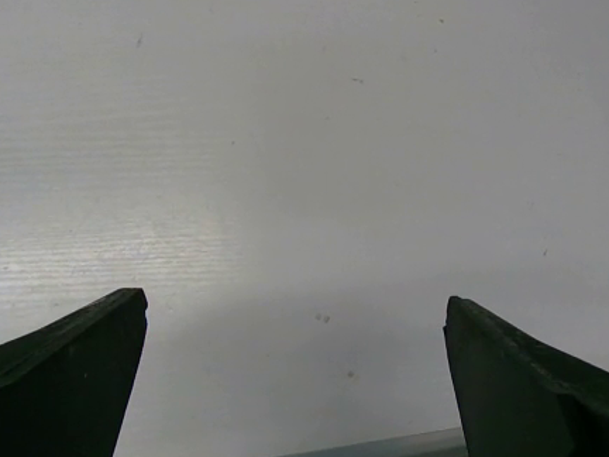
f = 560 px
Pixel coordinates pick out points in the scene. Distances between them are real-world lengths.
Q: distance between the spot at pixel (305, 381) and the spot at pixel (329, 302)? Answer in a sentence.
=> The distance separating the spot at pixel (305, 381) and the spot at pixel (329, 302) is roughly 2.1 inches.
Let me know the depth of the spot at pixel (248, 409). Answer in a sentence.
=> Relative to the camera, the spot at pixel (248, 409) sits at a depth of 13.5 inches.
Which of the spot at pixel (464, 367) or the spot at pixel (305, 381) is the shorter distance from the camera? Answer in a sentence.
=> For the spot at pixel (464, 367) versus the spot at pixel (305, 381), closer to the camera is the spot at pixel (464, 367).
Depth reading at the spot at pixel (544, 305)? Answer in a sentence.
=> The spot at pixel (544, 305) lies at roughly 15.0 inches from the camera.
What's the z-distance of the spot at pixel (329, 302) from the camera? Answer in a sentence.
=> Along the camera's viewing axis, the spot at pixel (329, 302) is 14.1 inches out.
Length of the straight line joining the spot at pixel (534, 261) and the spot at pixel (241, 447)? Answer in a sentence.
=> The direct distance between the spot at pixel (534, 261) and the spot at pixel (241, 447) works out to 9.2 inches.
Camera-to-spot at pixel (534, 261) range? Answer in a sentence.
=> The z-distance from the camera to the spot at pixel (534, 261) is 15.0 inches.
